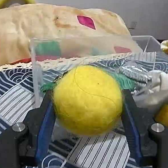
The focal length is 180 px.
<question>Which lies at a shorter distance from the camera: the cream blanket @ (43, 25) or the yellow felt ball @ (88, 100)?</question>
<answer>Going with the yellow felt ball.</answer>
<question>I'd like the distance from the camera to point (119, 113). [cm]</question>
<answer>About 10.9 cm.</answer>
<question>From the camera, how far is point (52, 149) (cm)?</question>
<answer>Estimated at 23.0 cm.</answer>
